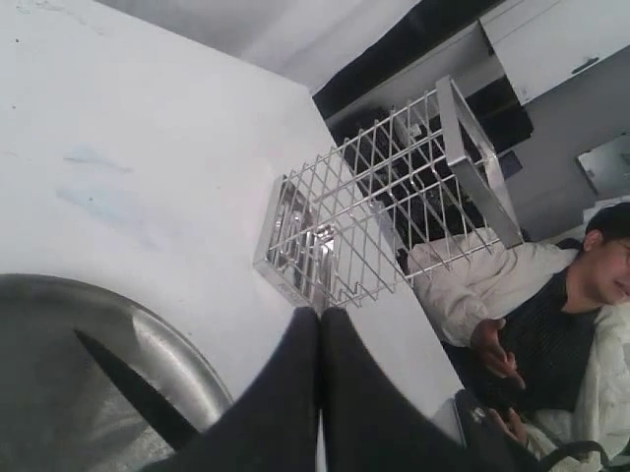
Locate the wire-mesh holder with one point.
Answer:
[384, 206]

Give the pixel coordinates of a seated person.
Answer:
(581, 285)

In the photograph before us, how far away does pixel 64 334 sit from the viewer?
26.8 cm

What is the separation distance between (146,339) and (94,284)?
0.046m

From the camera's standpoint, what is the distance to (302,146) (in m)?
0.706

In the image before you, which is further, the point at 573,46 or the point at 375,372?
the point at 573,46

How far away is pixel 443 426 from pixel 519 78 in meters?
1.598

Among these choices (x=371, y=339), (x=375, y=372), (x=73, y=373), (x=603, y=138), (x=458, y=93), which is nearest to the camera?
(x=375, y=372)

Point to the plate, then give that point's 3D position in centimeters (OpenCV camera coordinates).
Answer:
(182, 359), at (-8.3, 9.2, 30.8)

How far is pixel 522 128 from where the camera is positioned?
234.3 cm

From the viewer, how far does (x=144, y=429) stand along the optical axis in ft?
0.900

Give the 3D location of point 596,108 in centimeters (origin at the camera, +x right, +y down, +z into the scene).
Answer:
(141.7, -52.7, 245.6)

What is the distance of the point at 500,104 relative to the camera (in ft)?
7.101

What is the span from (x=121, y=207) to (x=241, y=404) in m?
0.304

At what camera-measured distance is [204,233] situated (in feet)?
1.335

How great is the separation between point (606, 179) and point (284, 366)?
2912 mm

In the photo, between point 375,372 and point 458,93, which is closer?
point 375,372

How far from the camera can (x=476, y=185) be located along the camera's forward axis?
0.351 meters

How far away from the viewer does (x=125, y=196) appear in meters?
0.359

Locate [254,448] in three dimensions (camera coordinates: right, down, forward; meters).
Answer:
(-0.008, 0.031, 0.064)
